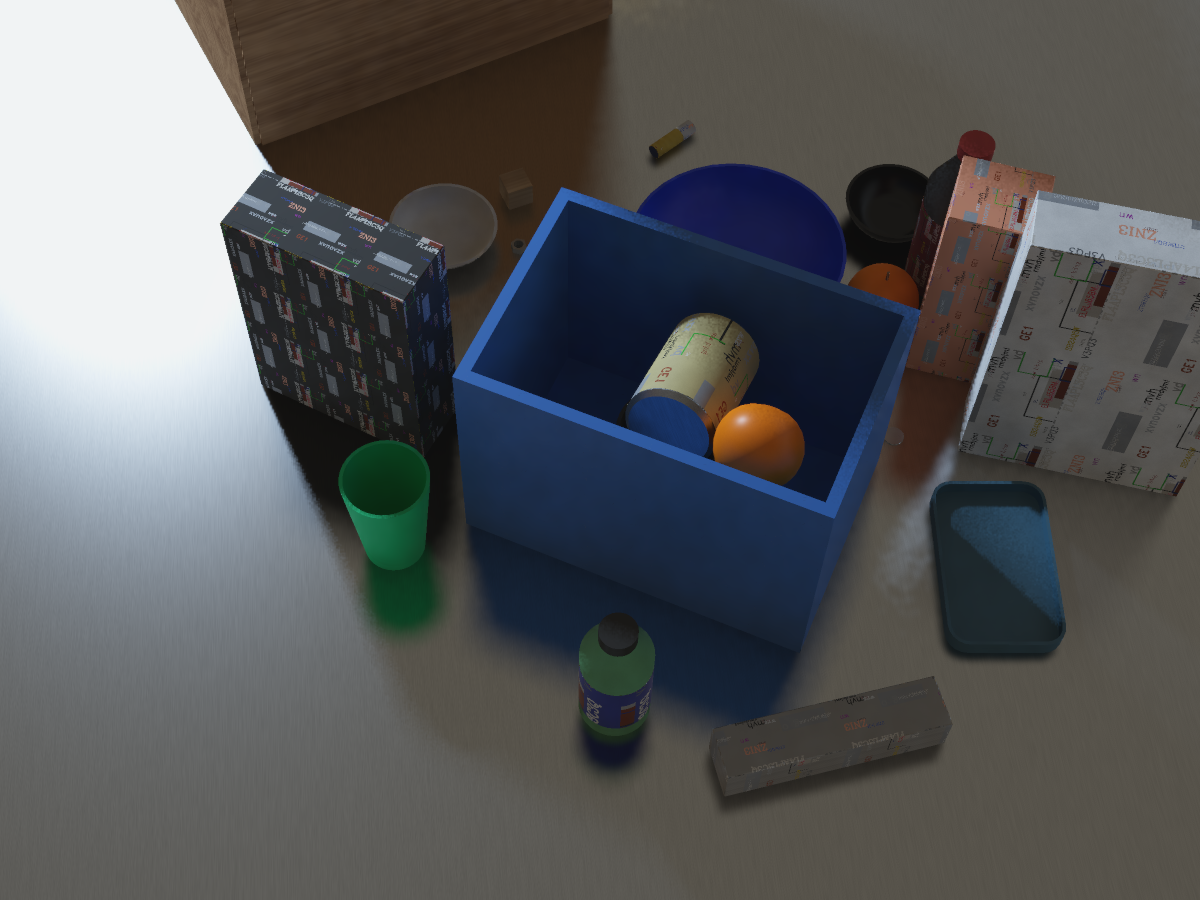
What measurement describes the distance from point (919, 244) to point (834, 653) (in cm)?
38.4

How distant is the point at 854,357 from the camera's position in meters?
1.42

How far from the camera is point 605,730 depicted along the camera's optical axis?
1.40 metres

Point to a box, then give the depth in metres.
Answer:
[344, 310], 1.398 metres

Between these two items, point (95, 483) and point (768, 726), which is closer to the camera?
point (768, 726)

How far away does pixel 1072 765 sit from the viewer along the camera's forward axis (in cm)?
139.8

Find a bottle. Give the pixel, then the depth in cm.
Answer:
[615, 675], 132.3 cm

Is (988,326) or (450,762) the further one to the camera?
(988,326)

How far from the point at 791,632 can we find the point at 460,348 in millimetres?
407

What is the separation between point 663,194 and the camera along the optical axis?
1643 millimetres

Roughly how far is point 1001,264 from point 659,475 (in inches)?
14.05

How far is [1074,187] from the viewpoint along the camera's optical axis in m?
1.71

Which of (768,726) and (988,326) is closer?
(768,726)

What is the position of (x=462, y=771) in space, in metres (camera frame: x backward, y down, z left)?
(-1.387, 0.251, 0.107)

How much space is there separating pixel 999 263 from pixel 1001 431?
0.497ft

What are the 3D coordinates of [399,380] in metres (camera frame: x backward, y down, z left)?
(-1.445, -0.056, 0.163)

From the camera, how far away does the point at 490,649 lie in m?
1.44

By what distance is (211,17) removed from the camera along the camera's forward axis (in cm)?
165.8

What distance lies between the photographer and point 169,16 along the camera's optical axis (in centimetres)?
181.3
